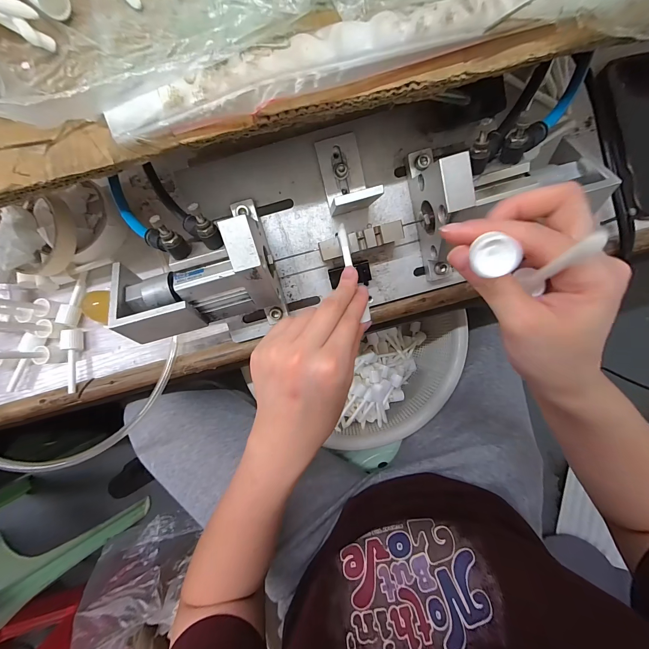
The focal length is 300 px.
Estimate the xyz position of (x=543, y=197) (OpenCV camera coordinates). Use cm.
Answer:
(12.0, -7.0, 16.1)

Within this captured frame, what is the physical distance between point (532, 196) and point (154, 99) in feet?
0.723

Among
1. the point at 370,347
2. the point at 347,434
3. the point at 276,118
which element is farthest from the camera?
the point at 370,347

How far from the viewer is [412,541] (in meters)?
0.269

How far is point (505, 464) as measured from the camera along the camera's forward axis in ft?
1.242

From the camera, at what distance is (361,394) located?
0.468 meters

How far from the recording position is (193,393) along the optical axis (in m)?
0.394

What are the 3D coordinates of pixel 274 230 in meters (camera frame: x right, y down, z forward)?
(-0.045, -0.086, 0.270)

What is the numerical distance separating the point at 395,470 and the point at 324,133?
0.398 m

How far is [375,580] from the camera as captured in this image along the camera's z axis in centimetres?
25.1

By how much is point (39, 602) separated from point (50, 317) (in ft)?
4.134

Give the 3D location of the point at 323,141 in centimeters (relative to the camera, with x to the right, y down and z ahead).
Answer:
(-0.1, -15.4, 24.9)

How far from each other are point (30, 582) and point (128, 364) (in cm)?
77.6

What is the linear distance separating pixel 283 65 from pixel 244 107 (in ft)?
0.100

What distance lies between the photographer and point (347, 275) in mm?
241

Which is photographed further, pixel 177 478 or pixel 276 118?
pixel 177 478

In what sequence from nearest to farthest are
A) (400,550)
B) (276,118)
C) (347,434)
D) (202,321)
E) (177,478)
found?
1. (276,118)
2. (202,321)
3. (400,550)
4. (177,478)
5. (347,434)

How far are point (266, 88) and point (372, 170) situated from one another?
121 millimetres

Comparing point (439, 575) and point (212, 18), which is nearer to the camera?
point (212, 18)

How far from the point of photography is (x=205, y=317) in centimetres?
24.7

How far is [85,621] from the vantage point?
1.732 feet

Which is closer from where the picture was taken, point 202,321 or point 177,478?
point 202,321

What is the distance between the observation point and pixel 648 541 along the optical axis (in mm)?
233
